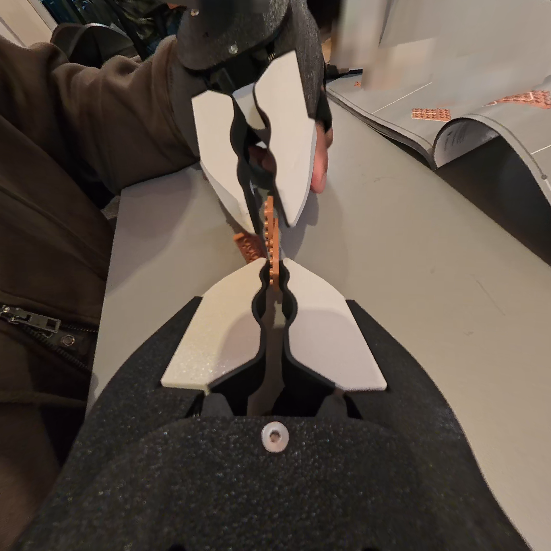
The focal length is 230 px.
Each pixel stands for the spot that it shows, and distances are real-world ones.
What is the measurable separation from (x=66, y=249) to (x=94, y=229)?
0.045 metres

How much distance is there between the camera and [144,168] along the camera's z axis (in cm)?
27.3

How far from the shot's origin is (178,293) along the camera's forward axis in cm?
20.4

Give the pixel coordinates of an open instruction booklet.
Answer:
(477, 125)

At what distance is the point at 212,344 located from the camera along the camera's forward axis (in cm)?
7.5

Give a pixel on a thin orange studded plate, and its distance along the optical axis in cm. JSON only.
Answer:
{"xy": [274, 262], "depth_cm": 12.4}

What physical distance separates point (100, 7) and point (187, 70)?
11.405 ft

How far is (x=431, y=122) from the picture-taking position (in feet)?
0.694

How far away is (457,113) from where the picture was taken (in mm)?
208

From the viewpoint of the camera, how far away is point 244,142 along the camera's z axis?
0.517 feet

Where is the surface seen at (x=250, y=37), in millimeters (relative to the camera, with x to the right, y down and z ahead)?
(-14, -133, 129)

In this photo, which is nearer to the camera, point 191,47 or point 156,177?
point 191,47

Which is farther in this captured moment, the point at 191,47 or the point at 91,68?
the point at 91,68

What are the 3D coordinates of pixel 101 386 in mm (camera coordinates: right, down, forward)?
(-134, 85, 178)

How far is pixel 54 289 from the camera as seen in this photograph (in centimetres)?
19.3

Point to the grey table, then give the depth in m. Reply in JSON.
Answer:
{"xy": [417, 268], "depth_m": 0.167}

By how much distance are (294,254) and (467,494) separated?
0.534 ft

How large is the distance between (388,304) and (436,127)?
0.171 metres

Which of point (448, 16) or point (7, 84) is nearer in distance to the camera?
point (7, 84)

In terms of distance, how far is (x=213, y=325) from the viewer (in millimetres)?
82
